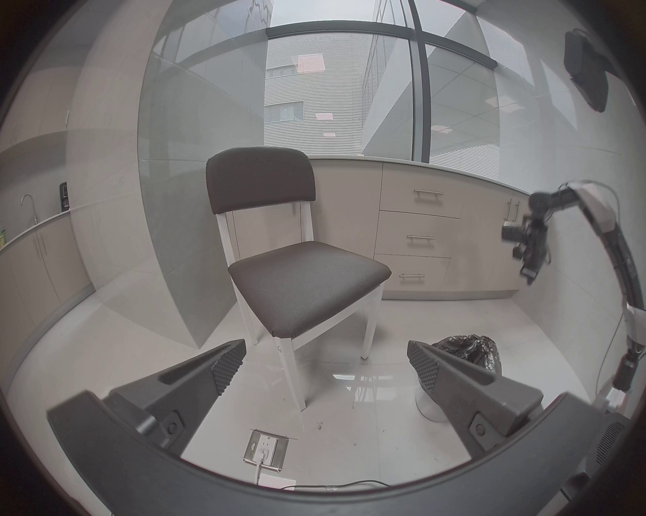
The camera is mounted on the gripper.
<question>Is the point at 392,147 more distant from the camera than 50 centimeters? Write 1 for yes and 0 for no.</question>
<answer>1</answer>
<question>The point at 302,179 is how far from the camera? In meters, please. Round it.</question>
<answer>0.62 meters</answer>
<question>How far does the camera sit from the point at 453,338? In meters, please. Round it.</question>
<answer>0.45 meters</answer>
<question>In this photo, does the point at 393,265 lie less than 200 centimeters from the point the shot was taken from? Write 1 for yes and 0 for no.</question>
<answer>1</answer>
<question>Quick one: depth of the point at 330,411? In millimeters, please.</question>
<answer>475 millimeters</answer>
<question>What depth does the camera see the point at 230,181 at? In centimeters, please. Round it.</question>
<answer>45 centimeters</answer>
